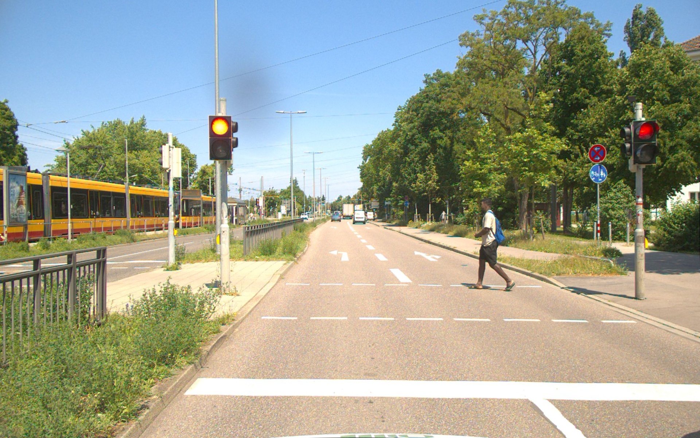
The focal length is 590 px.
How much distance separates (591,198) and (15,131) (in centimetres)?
7205

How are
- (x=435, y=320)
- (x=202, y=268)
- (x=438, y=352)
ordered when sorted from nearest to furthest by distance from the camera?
1. (x=438, y=352)
2. (x=435, y=320)
3. (x=202, y=268)

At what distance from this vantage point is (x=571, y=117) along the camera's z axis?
39.7m

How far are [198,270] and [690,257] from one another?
1428 cm

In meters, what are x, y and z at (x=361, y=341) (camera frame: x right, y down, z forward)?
(0.07, 1.45, 7.12)

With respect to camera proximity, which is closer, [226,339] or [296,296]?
[226,339]

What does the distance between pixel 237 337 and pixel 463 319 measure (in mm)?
3308

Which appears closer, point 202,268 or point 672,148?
point 202,268

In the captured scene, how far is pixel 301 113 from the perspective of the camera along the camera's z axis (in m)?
44.3

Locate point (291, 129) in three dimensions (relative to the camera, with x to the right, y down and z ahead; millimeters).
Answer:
(-4834, -6174, 44392)

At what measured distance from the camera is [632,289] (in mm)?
11482

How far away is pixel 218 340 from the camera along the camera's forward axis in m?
6.52

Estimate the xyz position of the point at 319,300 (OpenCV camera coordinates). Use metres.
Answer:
(-0.62, 1.40, 10.15)

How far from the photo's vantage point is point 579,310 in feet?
31.5

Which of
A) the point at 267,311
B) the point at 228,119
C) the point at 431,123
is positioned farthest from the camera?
the point at 431,123

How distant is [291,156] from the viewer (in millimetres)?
44311

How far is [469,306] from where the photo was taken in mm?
9746

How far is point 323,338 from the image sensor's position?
23.7ft

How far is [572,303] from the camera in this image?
10.2 meters

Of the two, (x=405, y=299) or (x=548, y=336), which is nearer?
(x=548, y=336)

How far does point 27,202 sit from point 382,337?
1977 cm

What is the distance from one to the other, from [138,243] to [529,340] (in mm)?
28307

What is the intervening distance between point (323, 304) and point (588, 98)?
35779 mm
